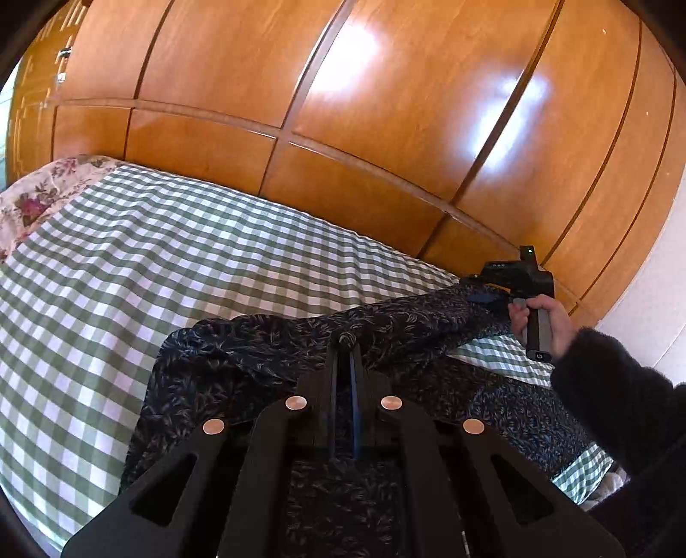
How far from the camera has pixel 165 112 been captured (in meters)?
0.364

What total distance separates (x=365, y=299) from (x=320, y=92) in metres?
0.376

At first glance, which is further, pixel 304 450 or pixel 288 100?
pixel 288 100

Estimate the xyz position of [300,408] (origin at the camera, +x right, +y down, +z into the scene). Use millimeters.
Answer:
(-13, 37, 72)

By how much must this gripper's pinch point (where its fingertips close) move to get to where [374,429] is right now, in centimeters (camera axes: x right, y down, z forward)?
(0.9, 0.8, -6.1)

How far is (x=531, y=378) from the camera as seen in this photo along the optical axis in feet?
1.283

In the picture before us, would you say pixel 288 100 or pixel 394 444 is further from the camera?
pixel 288 100

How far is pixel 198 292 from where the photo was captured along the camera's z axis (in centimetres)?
25.9

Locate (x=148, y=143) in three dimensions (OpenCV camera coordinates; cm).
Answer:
(-43.0, -31.2, 39.7)

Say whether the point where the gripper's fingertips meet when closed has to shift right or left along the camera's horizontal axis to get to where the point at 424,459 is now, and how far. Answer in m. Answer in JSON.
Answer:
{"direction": "right", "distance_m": 0.020}

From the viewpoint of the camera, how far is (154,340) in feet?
0.631

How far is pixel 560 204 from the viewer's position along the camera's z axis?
1.632ft

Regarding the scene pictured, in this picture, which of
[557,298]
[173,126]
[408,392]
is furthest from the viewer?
[557,298]

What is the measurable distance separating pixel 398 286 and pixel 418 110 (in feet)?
1.098

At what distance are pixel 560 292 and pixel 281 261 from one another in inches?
34.31

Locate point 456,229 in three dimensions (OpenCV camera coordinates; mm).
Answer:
(257, -128, 556)

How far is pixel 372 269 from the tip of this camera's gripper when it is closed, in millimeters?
312

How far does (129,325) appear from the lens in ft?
0.602

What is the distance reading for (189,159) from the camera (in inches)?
17.24

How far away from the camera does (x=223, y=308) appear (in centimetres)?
26.0

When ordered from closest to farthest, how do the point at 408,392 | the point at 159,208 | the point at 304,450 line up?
1. the point at 304,450
2. the point at 408,392
3. the point at 159,208

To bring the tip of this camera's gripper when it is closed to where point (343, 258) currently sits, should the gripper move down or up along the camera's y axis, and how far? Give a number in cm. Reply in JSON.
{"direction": "up", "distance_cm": 7.8}

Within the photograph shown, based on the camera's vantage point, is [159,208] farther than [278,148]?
No

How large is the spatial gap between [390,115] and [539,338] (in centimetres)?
44.1

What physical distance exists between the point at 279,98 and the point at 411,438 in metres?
0.520

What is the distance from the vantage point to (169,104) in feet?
1.164

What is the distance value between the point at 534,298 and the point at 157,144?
2.473 feet
